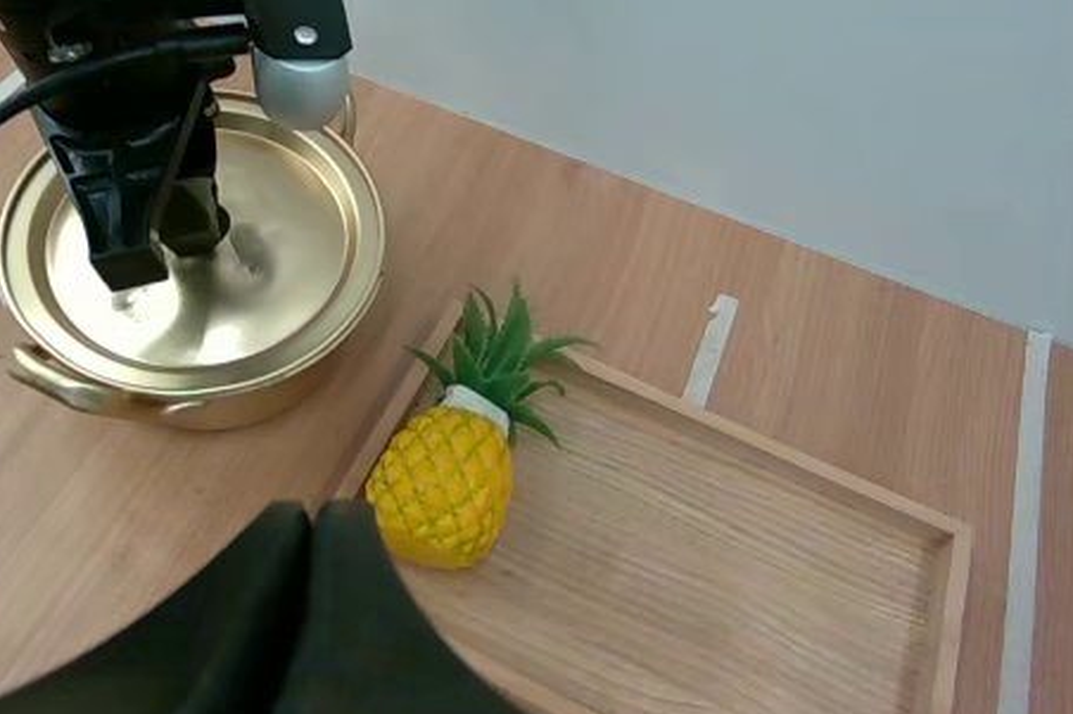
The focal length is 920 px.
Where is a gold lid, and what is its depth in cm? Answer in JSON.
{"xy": [243, 316], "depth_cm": 39.2}
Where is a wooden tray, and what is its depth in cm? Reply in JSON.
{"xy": [713, 603], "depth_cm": 39.4}
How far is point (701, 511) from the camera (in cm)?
41.8
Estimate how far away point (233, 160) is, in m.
0.443
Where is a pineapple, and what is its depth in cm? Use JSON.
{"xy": [440, 485], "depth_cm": 35.8}
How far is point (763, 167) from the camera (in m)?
0.499
